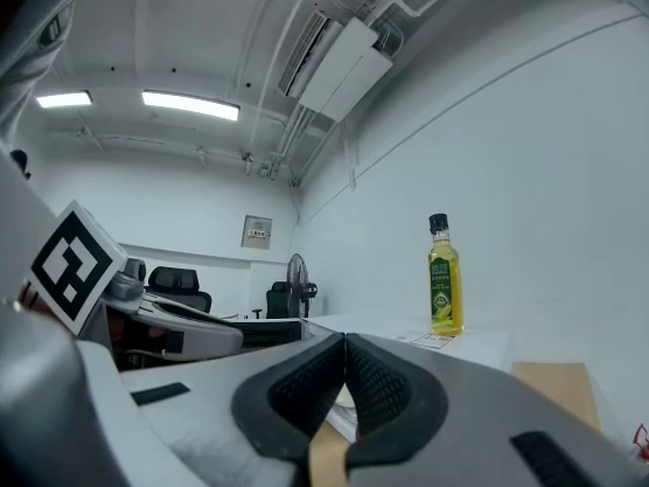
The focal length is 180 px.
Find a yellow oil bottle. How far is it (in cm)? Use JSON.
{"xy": [444, 278], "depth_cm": 26.2}
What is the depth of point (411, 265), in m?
1.05
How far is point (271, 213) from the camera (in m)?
2.88
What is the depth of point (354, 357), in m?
0.09
